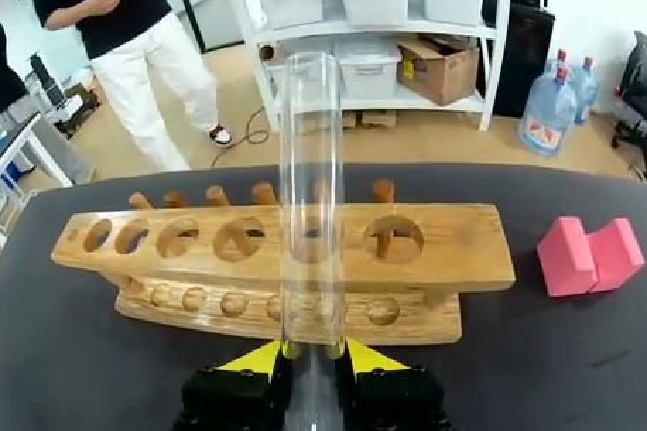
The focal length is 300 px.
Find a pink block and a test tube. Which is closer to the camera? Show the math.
Pink block: at (564, 252), depth ≈ 14.5 cm
Test tube: at (310, 191), depth ≈ 9.4 cm
Depths: 9.4 < 14.5
Closer: test tube
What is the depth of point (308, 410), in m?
0.089
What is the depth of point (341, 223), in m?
0.098
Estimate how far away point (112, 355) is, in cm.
17.4
